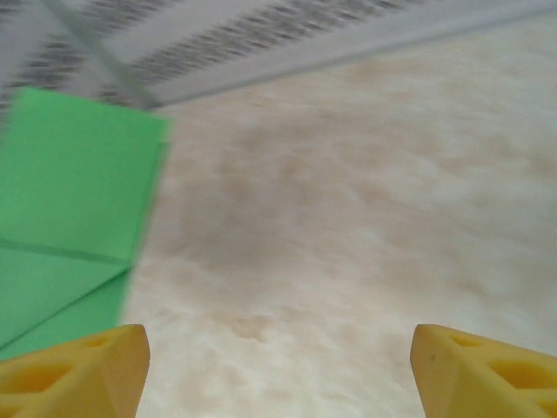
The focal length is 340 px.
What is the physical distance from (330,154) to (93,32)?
646 mm

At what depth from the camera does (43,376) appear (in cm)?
7.1

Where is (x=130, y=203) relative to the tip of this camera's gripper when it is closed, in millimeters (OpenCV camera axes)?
(-95, -41, 126)

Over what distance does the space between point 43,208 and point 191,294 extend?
262mm

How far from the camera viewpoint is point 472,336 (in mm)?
82

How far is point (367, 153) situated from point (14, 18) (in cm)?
73.6

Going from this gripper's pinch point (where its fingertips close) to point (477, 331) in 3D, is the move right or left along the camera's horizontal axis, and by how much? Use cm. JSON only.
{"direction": "right", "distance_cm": 15.5}

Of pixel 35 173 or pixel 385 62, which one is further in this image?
pixel 385 62

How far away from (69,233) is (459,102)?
1.339ft

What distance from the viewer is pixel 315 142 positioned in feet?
1.572

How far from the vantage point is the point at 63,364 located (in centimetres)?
7.0

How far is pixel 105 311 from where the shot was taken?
215mm

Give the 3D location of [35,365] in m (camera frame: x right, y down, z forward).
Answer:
(-0.050, 0.032, 0.070)

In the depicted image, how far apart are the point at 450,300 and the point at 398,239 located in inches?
2.97

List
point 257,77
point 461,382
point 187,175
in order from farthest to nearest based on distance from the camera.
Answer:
point 257,77, point 187,175, point 461,382

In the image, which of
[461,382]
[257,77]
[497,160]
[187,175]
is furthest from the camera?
[257,77]

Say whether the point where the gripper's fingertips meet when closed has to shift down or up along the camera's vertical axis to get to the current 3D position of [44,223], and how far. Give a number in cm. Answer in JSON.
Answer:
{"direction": "up", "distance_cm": 2.9}

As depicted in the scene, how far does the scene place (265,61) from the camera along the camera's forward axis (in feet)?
2.135

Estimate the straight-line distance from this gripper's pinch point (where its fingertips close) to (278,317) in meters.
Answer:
0.277

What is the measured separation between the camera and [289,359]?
0.330 m

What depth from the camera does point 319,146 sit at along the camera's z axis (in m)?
0.470

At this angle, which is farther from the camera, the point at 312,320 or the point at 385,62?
the point at 385,62

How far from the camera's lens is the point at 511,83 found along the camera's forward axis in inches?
14.59

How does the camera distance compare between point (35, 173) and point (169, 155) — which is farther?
point (169, 155)

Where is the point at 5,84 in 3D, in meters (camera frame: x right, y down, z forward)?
(-0.525, -0.246, 0.651)

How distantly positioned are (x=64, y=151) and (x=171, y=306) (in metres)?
0.285

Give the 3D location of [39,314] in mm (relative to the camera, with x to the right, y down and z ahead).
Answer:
(-143, 61, 203)
